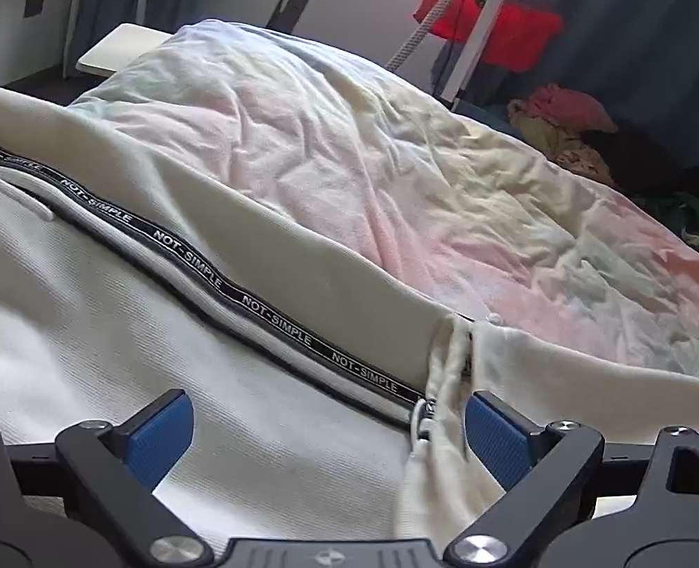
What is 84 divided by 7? 12
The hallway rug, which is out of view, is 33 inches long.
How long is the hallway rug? 33 inches
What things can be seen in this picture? There is a cream garment with a zipper, multicolored bedding, a pile of cloth, a red item in the background, dark curtains and a gripper with two jaws.
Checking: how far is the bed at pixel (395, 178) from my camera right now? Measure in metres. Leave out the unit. 0.498
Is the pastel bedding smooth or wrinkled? The pastel bedding is wrinkled.
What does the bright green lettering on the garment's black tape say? The lettering is white, not green, and it says NOT-SIMPLE.
